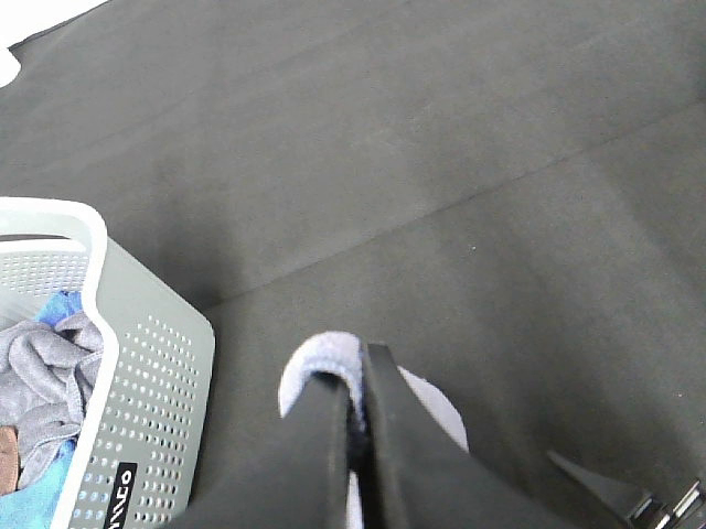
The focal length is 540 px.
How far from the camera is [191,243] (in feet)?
1.94

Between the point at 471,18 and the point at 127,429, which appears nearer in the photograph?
the point at 127,429

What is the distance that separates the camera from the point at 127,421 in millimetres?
375

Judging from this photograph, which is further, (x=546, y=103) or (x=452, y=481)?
(x=546, y=103)

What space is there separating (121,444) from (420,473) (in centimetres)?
35.8

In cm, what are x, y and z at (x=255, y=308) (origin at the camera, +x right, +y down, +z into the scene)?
(-9.3, 6.6, 53.3)

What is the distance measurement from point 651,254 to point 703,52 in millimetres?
229

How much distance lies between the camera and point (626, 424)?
15.80 inches

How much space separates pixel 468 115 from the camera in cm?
57.3

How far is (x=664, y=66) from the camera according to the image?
53.6cm

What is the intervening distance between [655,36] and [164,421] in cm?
58.4

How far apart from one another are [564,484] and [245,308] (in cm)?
31.3

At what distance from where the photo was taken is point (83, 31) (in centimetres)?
84.7

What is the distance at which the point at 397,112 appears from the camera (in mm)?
601

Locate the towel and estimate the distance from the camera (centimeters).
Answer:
[320,357], 10.4 centimeters

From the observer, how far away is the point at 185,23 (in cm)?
78.5

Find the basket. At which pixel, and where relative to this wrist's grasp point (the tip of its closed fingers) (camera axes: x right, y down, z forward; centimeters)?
(142, 365), offset (-15.0, 5.8, 27.5)

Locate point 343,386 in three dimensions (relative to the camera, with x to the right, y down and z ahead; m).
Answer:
(-0.001, 0.026, 0.096)
